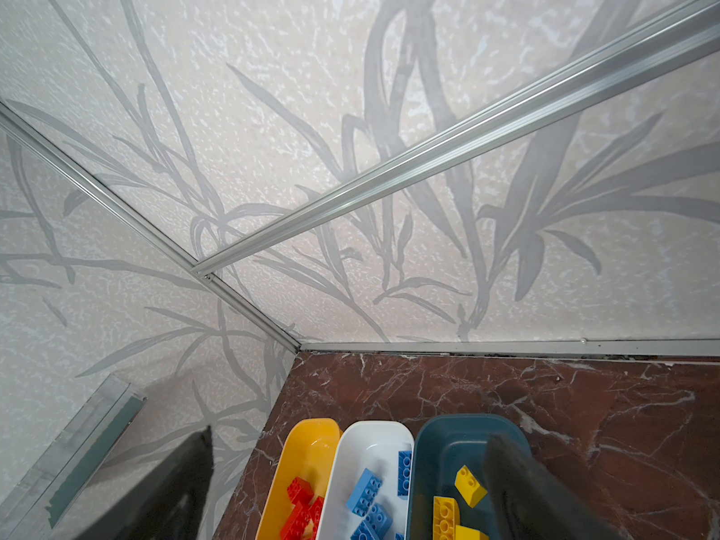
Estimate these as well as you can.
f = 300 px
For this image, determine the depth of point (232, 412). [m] Its depth is about 0.868m.
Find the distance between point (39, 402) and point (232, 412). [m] About 0.423m.
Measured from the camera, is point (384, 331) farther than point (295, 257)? Yes
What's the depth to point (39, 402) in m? 0.589m.
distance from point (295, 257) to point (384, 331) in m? Close to 0.278m.
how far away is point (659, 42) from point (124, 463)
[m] Just about 1.057m.
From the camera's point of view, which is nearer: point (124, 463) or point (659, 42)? Point (659, 42) is closest.
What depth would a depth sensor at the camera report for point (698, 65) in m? Approximately 0.249m.
